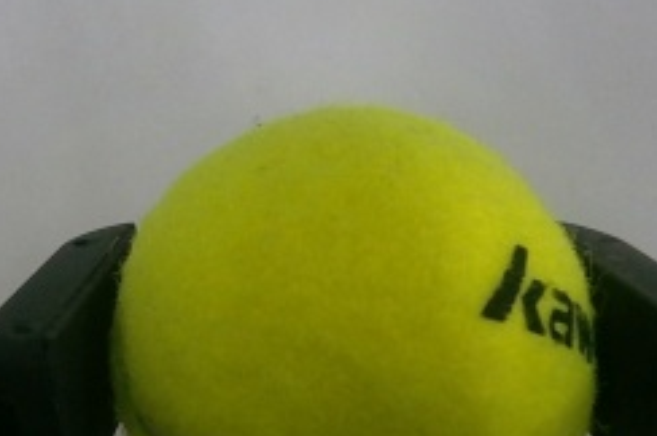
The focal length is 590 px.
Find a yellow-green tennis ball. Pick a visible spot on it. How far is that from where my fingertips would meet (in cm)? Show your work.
Where the fingertips would meet: at (341, 319), depth ~ 11.2 cm
Yellow-green tennis ball: at (354, 335), depth ~ 6.5 cm
Ahead = object depth - fingertip depth = 6.5 - 11.2 = -4.7 cm
Right of the fingertips ~ -0.2 cm
Down from the fingertips ~ -0.2 cm
Distance = sqrt(ahead**2 + right**2 + down**2) = sqrt((-4.7)**2 + (-0.2)**2 + (-0.2)**2) = 4.7 cm
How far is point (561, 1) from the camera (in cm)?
14.4
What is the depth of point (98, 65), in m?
0.152
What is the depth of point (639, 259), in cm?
8.8
